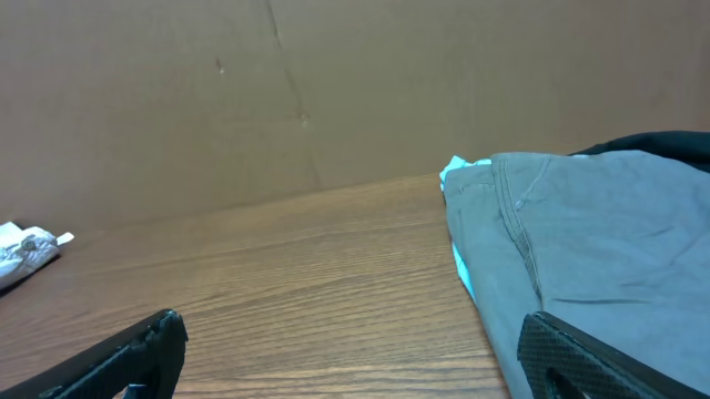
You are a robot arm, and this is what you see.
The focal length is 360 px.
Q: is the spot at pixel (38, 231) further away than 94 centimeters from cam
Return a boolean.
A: false
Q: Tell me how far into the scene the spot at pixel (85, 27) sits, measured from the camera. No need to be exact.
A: 52 centimeters
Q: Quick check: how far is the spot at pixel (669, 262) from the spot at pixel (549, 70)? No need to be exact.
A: 36 centimeters
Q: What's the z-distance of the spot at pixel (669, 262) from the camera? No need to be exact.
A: 28 centimeters
